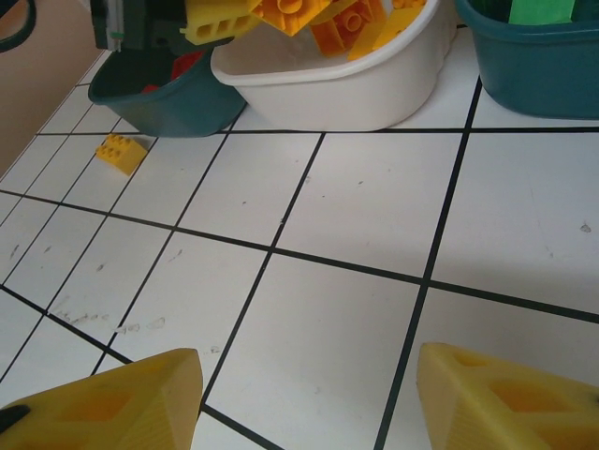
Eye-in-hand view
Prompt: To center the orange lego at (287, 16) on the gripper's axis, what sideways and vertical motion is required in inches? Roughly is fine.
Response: 0 inches left, 3 inches up.

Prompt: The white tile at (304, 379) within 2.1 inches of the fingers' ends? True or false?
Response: False.

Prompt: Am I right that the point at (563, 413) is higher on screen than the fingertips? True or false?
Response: False.

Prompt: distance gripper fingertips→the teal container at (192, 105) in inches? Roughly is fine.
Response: 10 inches.

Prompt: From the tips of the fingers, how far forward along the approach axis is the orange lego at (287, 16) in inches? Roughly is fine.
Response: 6 inches.

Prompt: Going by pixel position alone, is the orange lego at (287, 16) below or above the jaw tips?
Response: Above.

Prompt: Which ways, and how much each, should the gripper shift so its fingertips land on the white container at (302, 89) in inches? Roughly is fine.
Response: 0 inches left, 2 inches up, 7 inches forward.

